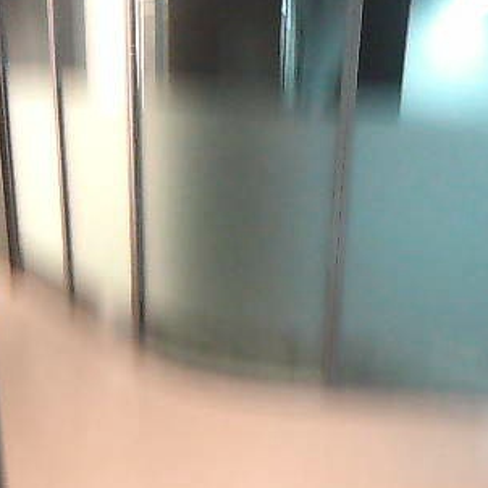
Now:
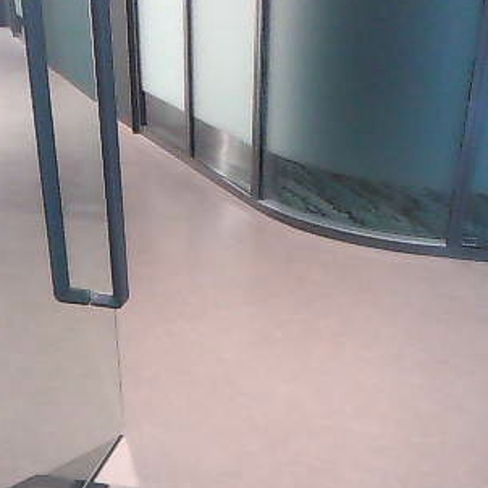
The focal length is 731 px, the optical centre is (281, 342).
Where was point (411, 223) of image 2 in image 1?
[288, 369]
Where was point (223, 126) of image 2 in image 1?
[103, 275]
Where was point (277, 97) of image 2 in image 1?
[153, 252]
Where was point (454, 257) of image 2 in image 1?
[331, 393]
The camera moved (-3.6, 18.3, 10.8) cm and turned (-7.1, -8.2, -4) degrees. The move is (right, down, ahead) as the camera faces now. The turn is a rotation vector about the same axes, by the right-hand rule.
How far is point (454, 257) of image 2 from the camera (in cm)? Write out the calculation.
Same point in image 1: (331, 393)
Lens distortion: small
With the camera's turn undone = (331, 393) rotated by (7.1, 8.2, 4) degrees = (437, 309)
Shift in y = 309 − 257 = 52 px
Pixels from centre = 309 − 342 = -33 px
Depth = (focal length × move down − pixels from centre × move ahead) / shift = (731 × 18.3 − (-33) × 10.8) / 52 = (13377.3 − (-356.4)) / 52 = 13733.7 / 52 = 264.1 cm
